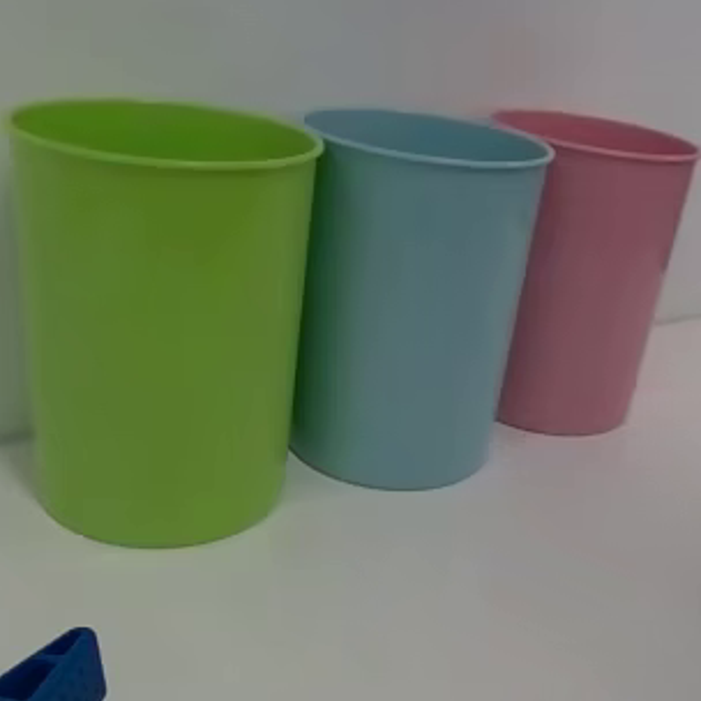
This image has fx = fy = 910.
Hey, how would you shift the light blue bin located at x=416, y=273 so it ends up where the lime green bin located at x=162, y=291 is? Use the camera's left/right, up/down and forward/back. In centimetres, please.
left by 12.4 centimeters, down by 2.1 centimeters, back by 9.1 centimeters

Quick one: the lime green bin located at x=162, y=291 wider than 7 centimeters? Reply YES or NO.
YES

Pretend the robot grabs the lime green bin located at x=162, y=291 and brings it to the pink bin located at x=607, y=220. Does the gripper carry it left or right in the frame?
right

